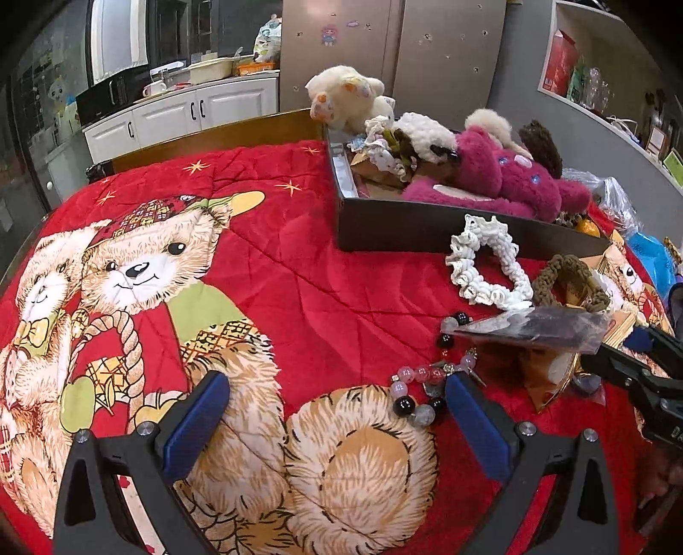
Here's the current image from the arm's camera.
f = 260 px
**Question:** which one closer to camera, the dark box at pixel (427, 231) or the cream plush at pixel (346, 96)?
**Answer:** dark box

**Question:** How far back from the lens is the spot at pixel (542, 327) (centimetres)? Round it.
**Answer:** 9

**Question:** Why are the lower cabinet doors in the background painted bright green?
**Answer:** They aren't green; the lower cabinet doors in the background are white.

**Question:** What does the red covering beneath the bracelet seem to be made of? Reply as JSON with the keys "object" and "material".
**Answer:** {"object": "red covering", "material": "quilted fabric"}

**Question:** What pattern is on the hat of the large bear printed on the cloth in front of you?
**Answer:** The printed bear's hat has a plaid pattern.

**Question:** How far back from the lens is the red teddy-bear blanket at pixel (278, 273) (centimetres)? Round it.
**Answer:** 15

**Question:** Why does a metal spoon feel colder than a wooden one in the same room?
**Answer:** Metal conducts heat away from your hand faster than wood does, so it feels colder even at the same temperature.

